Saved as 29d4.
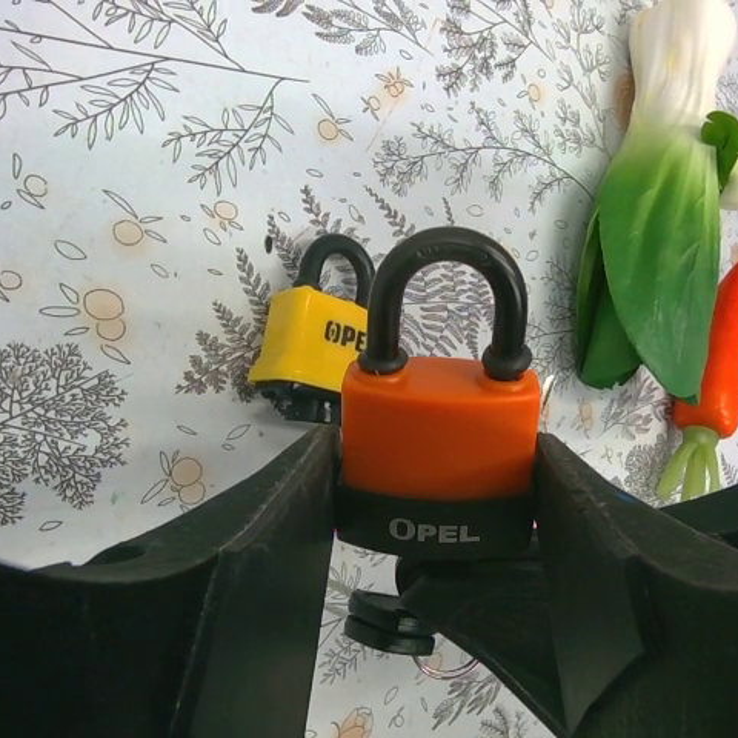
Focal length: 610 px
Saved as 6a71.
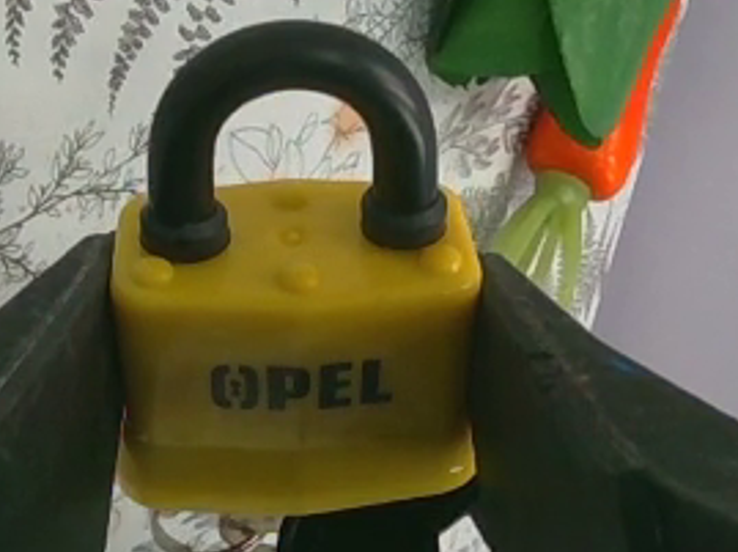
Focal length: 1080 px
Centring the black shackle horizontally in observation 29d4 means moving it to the left.
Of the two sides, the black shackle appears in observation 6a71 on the left.
